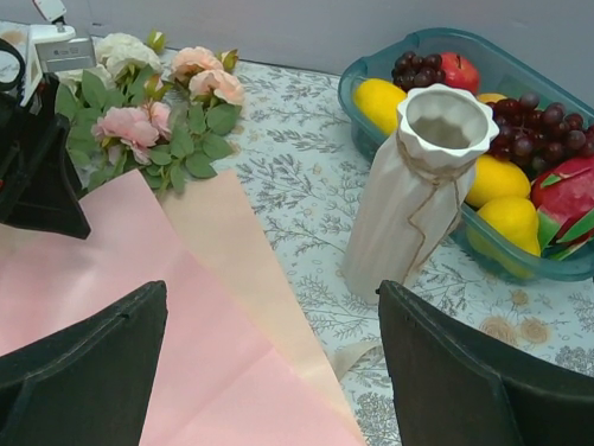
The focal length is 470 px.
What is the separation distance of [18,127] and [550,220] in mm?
531

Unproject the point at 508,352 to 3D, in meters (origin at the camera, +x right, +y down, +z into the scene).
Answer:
(0.040, 0.025, 0.090)

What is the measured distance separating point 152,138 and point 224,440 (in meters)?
0.342

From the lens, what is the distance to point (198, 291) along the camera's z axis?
50.4 centimetres

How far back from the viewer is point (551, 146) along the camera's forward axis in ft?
1.728

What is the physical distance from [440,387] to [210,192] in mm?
507

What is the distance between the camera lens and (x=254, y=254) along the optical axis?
21.05 inches

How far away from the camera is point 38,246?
1.679ft

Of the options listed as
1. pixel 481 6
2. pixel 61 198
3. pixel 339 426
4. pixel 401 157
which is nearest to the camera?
pixel 401 157

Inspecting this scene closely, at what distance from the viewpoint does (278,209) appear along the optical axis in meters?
0.572

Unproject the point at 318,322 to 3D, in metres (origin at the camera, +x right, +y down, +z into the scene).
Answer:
(0.022, 0.105, 0.496)

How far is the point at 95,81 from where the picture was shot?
59.4 centimetres

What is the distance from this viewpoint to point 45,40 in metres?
0.345

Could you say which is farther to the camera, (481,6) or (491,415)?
(481,6)

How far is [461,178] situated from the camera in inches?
13.42

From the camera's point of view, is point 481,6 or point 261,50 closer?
point 481,6

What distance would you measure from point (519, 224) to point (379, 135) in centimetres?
17.7

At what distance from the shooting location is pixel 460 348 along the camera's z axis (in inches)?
3.55

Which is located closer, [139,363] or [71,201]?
[139,363]

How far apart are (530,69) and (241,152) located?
393 millimetres

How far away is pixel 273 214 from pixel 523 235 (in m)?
0.277

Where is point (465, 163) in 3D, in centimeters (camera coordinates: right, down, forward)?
(11.5, -4.1, 32.6)

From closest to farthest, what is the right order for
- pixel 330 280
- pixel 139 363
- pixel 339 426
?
1. pixel 139 363
2. pixel 339 426
3. pixel 330 280
